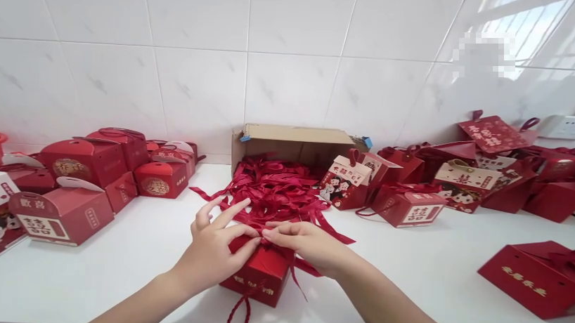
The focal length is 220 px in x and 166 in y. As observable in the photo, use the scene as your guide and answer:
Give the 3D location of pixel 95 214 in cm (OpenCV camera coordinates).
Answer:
(-35.5, 13.1, 36.1)

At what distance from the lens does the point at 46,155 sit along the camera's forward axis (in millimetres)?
345

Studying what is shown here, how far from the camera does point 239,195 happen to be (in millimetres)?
531

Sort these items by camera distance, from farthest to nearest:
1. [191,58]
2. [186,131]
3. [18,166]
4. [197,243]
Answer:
[186,131] → [191,58] → [18,166] → [197,243]

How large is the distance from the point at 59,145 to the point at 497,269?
797 millimetres

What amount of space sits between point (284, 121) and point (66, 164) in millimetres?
564

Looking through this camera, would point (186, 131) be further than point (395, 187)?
Yes

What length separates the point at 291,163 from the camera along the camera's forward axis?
682 mm

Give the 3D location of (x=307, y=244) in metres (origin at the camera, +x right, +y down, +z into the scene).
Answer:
(0.022, 0.128, 0.256)

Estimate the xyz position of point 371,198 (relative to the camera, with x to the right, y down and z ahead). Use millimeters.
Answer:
(210, 125, 593)

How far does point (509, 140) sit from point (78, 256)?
1.106 meters

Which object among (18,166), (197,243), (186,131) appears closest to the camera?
(197,243)

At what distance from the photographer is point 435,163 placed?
2.704 ft

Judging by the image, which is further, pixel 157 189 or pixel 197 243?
pixel 157 189

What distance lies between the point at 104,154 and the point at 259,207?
34.9 cm

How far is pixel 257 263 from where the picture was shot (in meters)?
0.268

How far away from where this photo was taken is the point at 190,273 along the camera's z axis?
0.216 m

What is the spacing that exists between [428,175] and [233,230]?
80.5 centimetres

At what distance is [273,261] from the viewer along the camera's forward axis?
0.274 m

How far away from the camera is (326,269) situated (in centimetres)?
25.5

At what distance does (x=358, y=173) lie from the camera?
0.554 meters

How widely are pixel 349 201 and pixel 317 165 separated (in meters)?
0.256

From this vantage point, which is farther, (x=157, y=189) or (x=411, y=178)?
(x=411, y=178)
